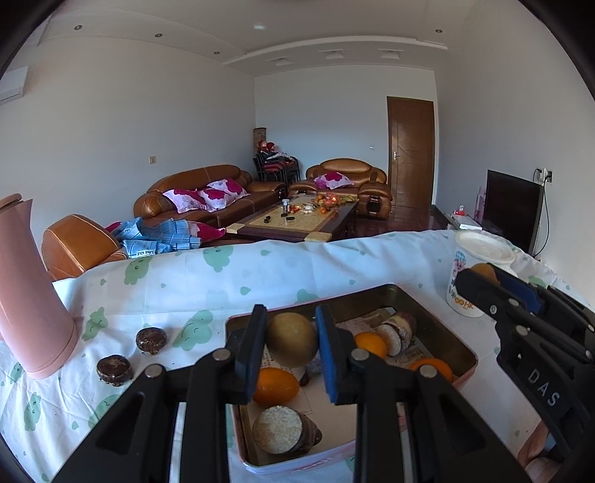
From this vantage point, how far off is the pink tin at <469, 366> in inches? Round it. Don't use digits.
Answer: Five inches.
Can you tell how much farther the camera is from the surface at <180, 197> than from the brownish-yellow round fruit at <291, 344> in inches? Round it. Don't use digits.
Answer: Eighty-one inches.
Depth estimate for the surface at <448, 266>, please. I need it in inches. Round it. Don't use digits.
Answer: Twelve inches.
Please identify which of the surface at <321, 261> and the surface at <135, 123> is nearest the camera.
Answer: The surface at <321, 261>.
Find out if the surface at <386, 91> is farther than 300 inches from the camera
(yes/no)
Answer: No.
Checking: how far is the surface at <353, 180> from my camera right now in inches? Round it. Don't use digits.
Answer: One hundred thirty-five inches.
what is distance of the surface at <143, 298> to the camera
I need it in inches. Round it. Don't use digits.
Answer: Eleven inches.
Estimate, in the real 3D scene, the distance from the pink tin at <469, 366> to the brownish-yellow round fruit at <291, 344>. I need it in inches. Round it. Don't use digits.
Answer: Seven inches.
